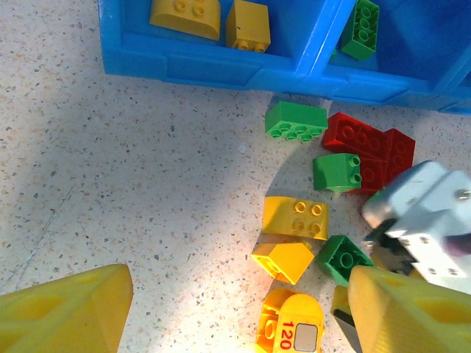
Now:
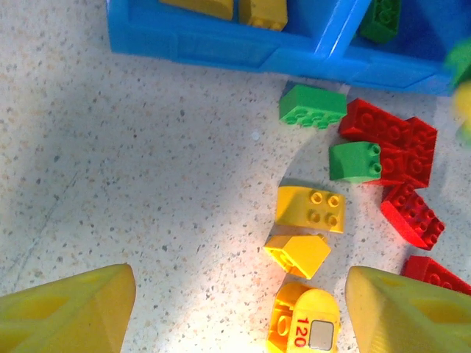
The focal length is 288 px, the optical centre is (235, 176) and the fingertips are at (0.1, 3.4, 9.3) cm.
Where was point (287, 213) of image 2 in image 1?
[273, 222]
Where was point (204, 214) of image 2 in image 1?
[194, 224]
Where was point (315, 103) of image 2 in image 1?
[298, 118]
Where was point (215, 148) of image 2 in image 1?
[204, 161]
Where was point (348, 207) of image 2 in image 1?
[332, 214]
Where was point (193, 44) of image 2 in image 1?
[182, 65]
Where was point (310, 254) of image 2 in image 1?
[295, 260]
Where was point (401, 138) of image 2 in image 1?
[381, 149]
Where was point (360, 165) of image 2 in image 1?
[341, 176]
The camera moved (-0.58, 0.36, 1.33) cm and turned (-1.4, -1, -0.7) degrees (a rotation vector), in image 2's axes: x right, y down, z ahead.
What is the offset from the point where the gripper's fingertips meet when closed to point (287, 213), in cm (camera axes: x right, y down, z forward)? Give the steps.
Same point in image 1: (273, 222)
Lens distortion: small
Without the rotation = (273, 222) rotated by (1.4, 1, 0.7) degrees = (277, 215)
Parallax in x = 277 − 287 = -10 px
Pixels from centre = 277 − 235 = 42 px
Depth = (focal length × move right − pixels from centre × move ahead) ÷ parallax = (288 × (-0.58) − 42 × 1.33) ÷ (-10) = (-167.04 − 55.86) ÷ (-10) = -222.9 ÷ (-10) = 22.3 cm
Right of the camera = (x − centre x) × depth ÷ focal length = (287 − 235) × 22.3 ÷ 288 = 4.0 cm
Down from the camera = (y − centre y) × depth ÷ focal length = (213 − 176) × 22.3 ÷ 288 = 2.9 cm
From the fingertips = (right, down, depth) − fingertips = (4.0, 2.9, 22.3) − (0.1, 3.4, 9.3) = (3.9, -0.5, 13.0) cm
Is that point where the fingertips would close? no
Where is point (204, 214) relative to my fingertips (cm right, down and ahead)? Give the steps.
Same point in image 1: (194, 224)
Lens distortion: small
Without the rotation = (194, 224) rotated by (1.4, 1, 0.7) degrees = (199, 216)
Parallax in x = 199 − 204 = -5 px, too small to triangulate
Depth by eye ≈ 22.0 cm
Right of the camera = (x − centre x) × depth ÷ focal length = (204 − 235) × 22.0 ÷ 288 = -2.4 cm
Down from the camera = (y − centre y) × depth ÷ focal length = (214 − 176) × 22.0 ÷ 288 = 2.9 cm
From the fingertips = (right, down, depth) − fingertips = (-2.4, 2.9, 22.0) − (0.1, 3.4, 9.3) = (-2.5, -0.5, 12.7) cm
Is that point where the fingertips would close? no
